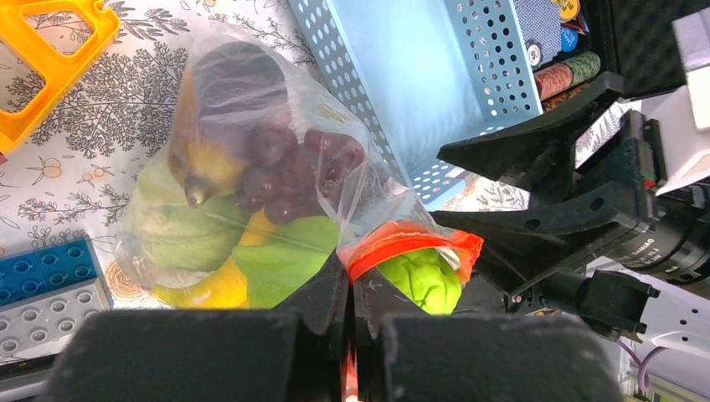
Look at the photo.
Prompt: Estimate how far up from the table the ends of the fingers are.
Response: approx. 222 mm

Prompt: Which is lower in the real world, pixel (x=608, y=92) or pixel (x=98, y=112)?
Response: pixel (x=98, y=112)

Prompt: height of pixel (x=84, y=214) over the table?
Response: approx. 0 mm

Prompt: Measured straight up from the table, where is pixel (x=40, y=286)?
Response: approx. 21 mm

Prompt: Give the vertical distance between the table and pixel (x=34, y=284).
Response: approx. 22 mm

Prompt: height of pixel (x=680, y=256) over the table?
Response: approx. 257 mm

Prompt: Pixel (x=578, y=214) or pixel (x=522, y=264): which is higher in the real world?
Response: pixel (x=578, y=214)

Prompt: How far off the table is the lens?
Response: approx. 356 mm

